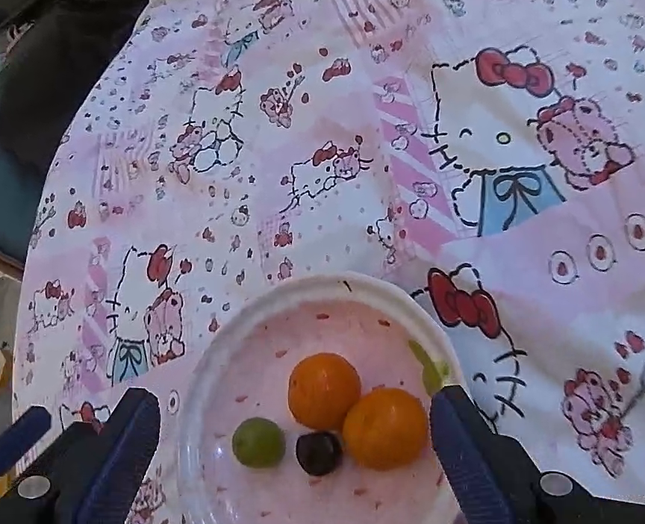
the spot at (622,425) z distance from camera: 166 mm.
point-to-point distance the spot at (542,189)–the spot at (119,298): 366 mm.
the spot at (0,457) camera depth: 204 mm.
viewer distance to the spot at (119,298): 406 mm.
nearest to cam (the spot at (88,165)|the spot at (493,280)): The spot at (493,280).
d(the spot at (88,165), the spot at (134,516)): 389 mm.
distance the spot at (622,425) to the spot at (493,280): 96 mm.
